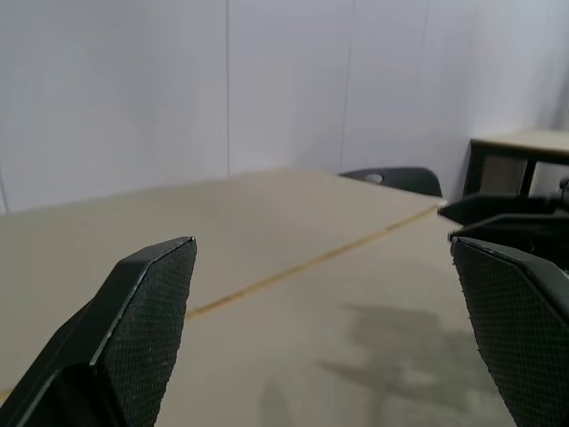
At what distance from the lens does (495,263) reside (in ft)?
0.268

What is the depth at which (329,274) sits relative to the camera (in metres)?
0.401

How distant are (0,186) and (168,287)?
60.3 cm

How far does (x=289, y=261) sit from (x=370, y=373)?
18.5cm

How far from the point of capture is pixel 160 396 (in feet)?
0.254

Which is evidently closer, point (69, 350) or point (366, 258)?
point (69, 350)

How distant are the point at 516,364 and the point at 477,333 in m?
0.017

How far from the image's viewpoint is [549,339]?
0.064 meters

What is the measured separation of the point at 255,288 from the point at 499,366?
0.300 meters

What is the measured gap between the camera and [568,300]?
0.065 m

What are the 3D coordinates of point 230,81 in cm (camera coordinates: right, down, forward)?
(-11.0, -26.8, 76.8)

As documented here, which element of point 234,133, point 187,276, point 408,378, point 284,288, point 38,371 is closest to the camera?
point 38,371

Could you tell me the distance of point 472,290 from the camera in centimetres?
9.2

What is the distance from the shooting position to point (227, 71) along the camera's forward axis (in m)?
0.757

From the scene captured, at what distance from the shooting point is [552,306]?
6.4 cm

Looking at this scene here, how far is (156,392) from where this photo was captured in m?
0.075

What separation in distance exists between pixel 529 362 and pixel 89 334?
7.9 centimetres

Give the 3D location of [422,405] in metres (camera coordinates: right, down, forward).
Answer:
(0.087, 0.122, 0.234)

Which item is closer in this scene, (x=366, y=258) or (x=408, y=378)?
(x=408, y=378)

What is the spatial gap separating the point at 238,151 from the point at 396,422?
0.676m

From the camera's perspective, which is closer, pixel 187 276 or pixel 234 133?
pixel 187 276

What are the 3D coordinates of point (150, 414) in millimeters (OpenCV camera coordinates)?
(-26, 39, 72)

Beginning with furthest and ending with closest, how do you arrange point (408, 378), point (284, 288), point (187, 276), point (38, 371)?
point (284, 288) > point (408, 378) > point (187, 276) > point (38, 371)
